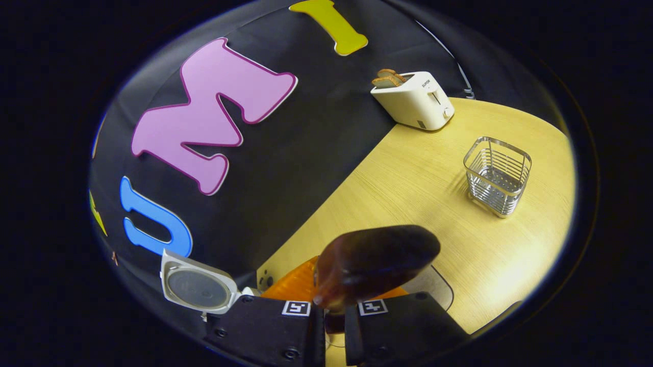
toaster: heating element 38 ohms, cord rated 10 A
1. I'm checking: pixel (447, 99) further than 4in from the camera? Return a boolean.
true
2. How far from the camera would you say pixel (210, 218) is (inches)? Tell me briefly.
I'd say 14.1in.
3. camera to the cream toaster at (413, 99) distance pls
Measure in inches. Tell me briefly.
Roughly 11.2in.
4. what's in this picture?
A fisheye gripper view of a light wooden table with a toaster and a wire basket on it, a dark shiny object at the jaws, and large colorful letters on a black surface beside the table.
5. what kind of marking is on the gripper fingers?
black and white square fiducial tags
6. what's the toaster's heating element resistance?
38 ohms
